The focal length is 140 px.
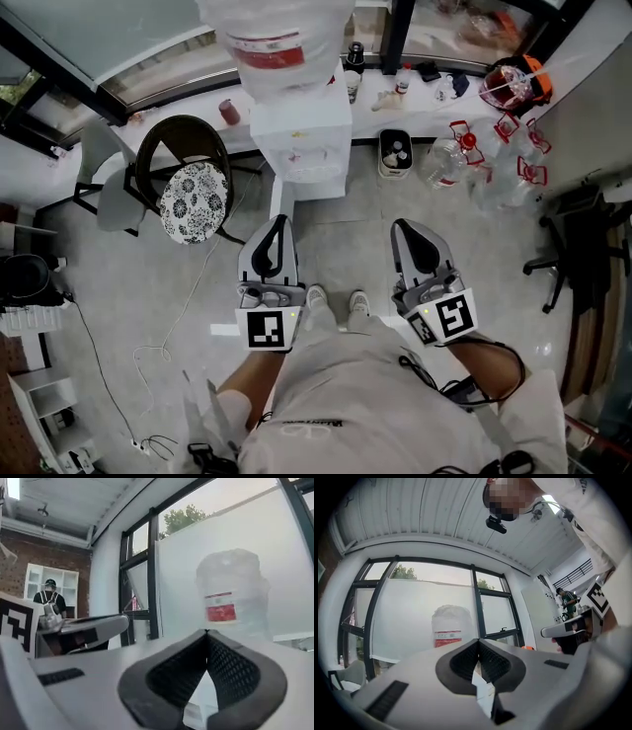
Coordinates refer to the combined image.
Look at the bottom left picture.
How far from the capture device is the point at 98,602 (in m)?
2.63

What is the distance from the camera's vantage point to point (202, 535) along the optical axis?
122.0 cm

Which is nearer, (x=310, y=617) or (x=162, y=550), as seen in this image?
(x=310, y=617)

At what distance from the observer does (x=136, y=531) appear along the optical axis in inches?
91.34

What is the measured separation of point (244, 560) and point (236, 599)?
0.14 metres

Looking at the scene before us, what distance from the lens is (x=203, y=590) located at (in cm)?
52.6

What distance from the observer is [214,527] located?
3.607 ft

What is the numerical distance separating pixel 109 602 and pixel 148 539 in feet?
3.89

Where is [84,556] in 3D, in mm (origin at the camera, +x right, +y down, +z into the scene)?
(-1654, -927, 3050)

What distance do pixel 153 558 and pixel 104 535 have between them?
1438 millimetres

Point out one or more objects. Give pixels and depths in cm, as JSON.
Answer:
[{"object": "bottle", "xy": [233, 590], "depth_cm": 41.8}]

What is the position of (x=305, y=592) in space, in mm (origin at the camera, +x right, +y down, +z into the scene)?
(935, -3, 579)

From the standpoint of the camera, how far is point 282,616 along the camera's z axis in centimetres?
72.6

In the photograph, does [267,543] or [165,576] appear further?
[165,576]

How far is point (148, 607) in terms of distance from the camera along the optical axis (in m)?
2.01

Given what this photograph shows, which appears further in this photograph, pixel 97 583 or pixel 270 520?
pixel 97 583

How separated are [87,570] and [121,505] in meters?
1.69

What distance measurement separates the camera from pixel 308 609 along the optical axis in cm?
57.2
